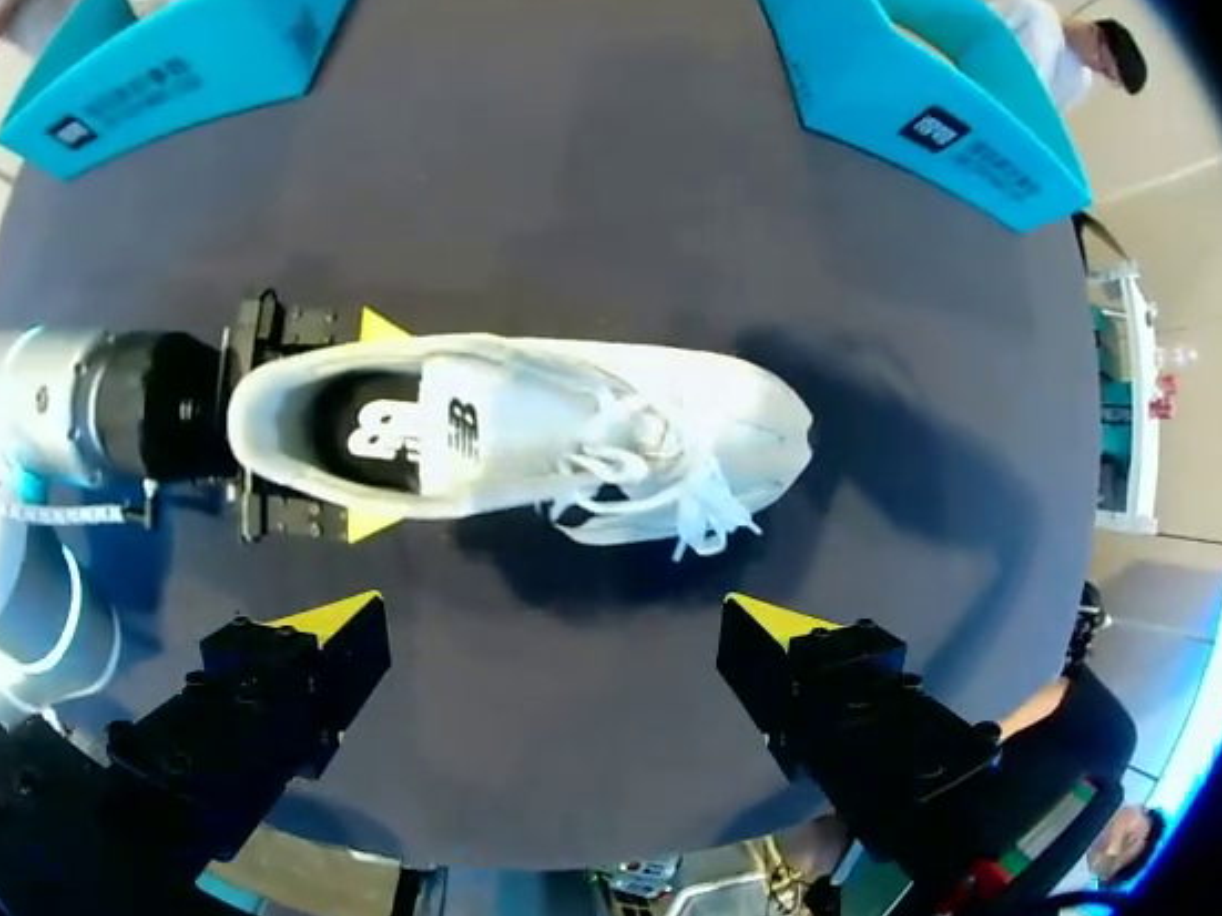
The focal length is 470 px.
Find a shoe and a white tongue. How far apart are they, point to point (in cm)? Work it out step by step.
Shoe: at (644, 442), depth ≈ 19.5 cm
White tongue: at (495, 424), depth ≈ 17.3 cm
Gap across the image ≈ 6.0 cm
Depth gap = 19.5 - 17.3 = 2.2 cm
Total distance = √(gap across the image² + depth gap²) = √(6.0² + 2.2²) = 6.4 cm
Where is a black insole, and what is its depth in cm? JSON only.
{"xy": [333, 418], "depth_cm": 22.3}
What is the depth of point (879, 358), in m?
0.293
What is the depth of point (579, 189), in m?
0.277
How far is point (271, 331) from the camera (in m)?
0.210
